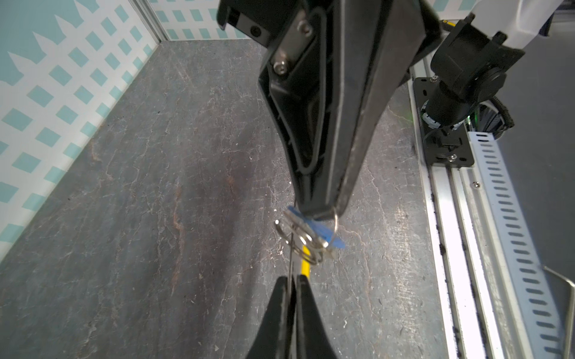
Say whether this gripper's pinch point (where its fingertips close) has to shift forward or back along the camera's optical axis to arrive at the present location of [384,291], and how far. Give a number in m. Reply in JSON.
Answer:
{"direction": "forward", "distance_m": 0.174}

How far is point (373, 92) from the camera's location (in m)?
0.069

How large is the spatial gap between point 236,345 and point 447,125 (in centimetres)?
45.1

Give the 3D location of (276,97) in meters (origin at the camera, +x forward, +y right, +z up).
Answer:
(0.100, -0.007, 0.035)

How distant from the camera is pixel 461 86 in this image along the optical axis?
0.276 m

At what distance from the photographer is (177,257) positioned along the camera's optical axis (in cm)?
31.9

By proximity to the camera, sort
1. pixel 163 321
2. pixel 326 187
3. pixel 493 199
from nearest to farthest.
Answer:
pixel 326 187
pixel 163 321
pixel 493 199

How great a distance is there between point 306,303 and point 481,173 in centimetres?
39.6

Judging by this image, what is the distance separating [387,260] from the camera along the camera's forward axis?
0.284 metres

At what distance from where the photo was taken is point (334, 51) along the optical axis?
0.217 feet

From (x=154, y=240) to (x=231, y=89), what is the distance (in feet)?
1.128

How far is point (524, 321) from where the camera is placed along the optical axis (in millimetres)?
239

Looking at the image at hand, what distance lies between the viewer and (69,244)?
0.350 m

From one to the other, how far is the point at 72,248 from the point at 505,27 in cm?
69.7

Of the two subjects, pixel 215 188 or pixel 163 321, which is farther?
pixel 215 188

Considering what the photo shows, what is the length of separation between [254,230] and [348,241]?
148 mm

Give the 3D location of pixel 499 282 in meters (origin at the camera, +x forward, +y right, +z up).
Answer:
(0.259, 0.268, -0.132)

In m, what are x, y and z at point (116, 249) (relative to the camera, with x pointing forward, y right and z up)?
(0.336, -0.293, -0.120)

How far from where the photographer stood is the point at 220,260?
31.0cm

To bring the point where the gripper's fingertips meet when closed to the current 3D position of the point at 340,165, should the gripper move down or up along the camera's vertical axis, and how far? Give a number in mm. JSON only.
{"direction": "up", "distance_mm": 53}

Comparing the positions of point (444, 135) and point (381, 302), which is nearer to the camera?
point (381, 302)

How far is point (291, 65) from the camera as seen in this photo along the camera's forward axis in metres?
0.100

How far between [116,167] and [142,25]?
457 mm

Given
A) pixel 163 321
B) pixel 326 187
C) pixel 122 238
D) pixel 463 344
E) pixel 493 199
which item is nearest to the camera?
pixel 326 187

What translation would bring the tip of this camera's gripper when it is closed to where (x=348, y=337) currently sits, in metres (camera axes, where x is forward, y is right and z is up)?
(0.157, 0.072, -0.141)

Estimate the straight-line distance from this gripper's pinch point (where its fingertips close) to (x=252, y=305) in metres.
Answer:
0.226

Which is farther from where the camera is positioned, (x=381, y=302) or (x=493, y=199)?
(x=493, y=199)
